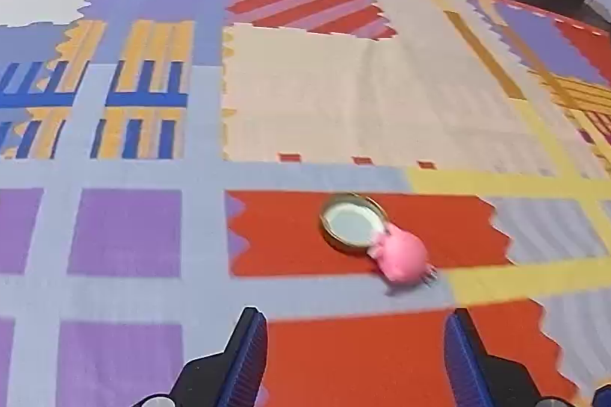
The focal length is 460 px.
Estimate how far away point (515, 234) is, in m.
0.312
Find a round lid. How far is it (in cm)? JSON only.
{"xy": [351, 219], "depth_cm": 27.5}
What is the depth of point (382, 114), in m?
0.363
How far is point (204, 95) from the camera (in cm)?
32.2
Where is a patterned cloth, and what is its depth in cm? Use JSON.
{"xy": [375, 98], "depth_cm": 37.7}
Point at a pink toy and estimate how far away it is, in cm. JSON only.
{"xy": [404, 259], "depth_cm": 24.4}
